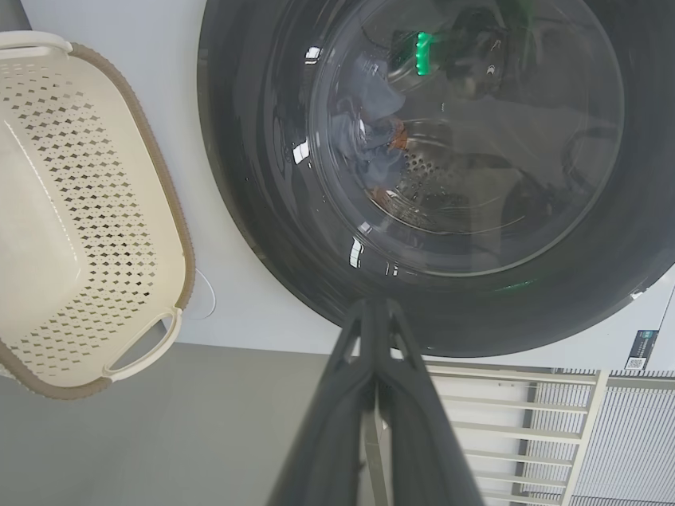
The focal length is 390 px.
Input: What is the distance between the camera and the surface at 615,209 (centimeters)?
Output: approx. 31.4 cm
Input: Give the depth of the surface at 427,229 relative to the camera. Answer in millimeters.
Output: approx. 415 mm
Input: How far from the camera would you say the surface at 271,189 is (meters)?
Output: approx. 0.386 m
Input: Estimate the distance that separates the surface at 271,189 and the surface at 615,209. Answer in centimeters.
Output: approx. 32.1 cm
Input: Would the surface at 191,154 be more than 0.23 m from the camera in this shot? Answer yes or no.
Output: yes
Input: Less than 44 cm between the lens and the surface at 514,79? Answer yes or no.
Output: yes
